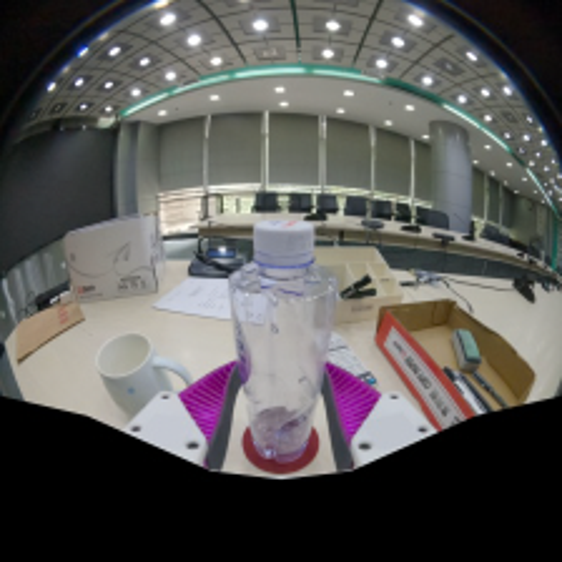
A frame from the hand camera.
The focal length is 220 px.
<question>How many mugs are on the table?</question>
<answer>There is one mug on the table.</answer>
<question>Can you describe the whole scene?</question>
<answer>A gripper with purple ridged fingers is around a clear plastic bottle standing on a red disc on a pale table. A mug, some papers, a white box and an open cardboard box are nearby. Behind them is a large meeting room with dark chairs, long tables, window blinds and many ceiling lights.</answer>
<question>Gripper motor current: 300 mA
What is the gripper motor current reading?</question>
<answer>The gripper motor current is 300 mA.</answer>
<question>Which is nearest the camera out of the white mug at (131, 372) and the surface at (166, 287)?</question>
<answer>white mug at (131, 372)</answer>
